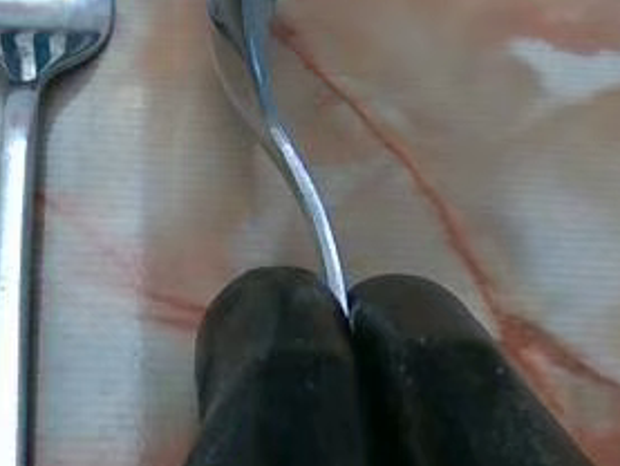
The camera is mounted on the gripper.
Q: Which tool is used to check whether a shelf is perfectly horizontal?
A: A spirit level
Q: Which is further off, the steel fork at <7, 343> or the spot at <133, 41>?
A: the spot at <133, 41>
Q: what's the real distance the spot at <86, 131> to the steel fork at <7, 343>
A: That's roughly 3.5 centimetres.
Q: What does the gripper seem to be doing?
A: Picking up a piece of cutlery
Q: How far back from the lens is the spot at <491, 234>?
A: 12.9 centimetres or so.
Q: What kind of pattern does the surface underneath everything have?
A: Marbled, with reddish-brown veins
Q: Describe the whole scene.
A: Two dark gripper fingers hold the handle of a shiny metal utensil with a curved neck. Another metal utensil lies at the left edge. Both are seen over a pale surface with reddish-brown veins.
